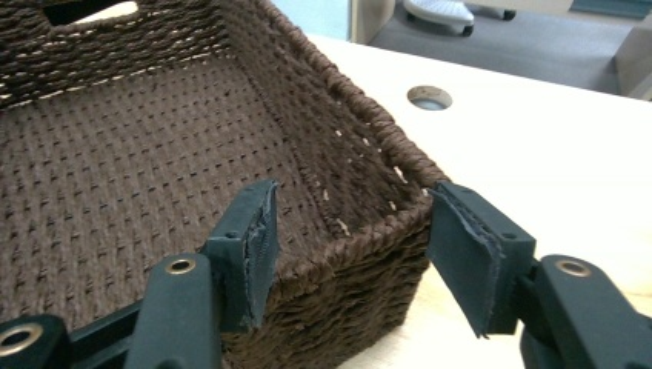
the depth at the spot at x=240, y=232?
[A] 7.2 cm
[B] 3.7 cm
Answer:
[A] 7.2 cm
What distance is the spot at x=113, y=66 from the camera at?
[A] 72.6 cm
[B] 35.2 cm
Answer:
[B] 35.2 cm
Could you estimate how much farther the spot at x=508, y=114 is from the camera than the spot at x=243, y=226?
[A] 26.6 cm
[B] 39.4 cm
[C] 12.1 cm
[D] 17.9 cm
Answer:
[A] 26.6 cm
